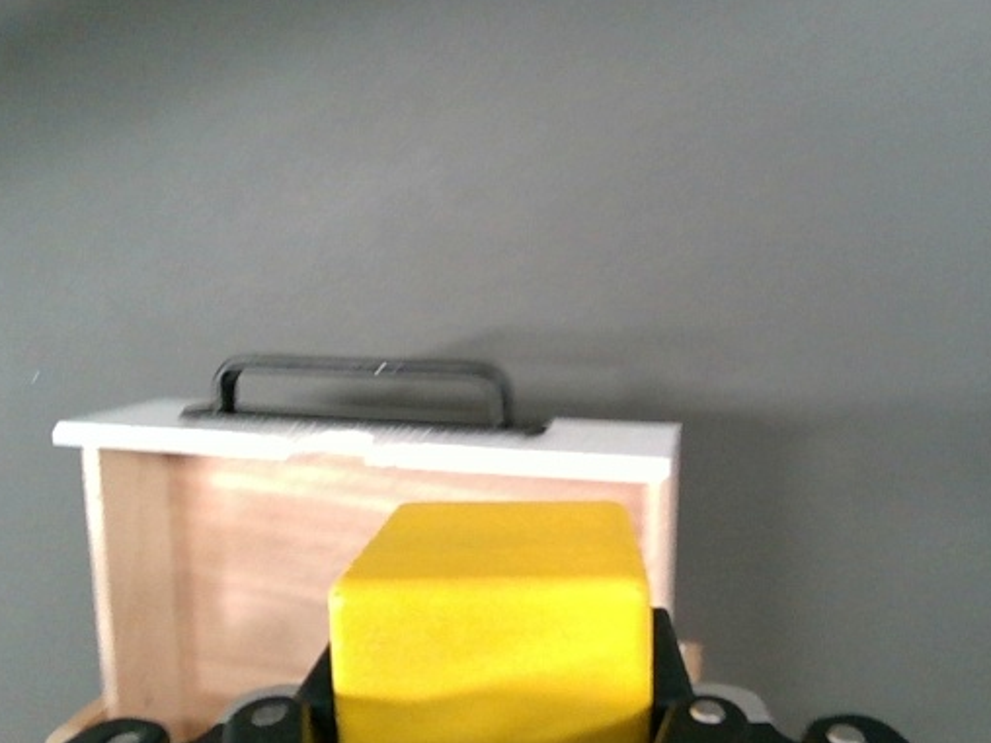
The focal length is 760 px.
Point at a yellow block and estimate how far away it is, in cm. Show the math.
Location: (490, 623)
Endpoints: (334, 679), (650, 679)
Size in pixels = 650 - 334 = 316 px
Physical size ≈ 4.9 cm
Distance = focal length · physical size / size in pixels = 760 · 4.9 / 316 = 11.8 cm
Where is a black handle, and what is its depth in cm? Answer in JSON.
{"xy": [455, 373], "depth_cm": 51.0}
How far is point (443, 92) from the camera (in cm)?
47.9
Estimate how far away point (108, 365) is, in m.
0.579
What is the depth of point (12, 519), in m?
0.635
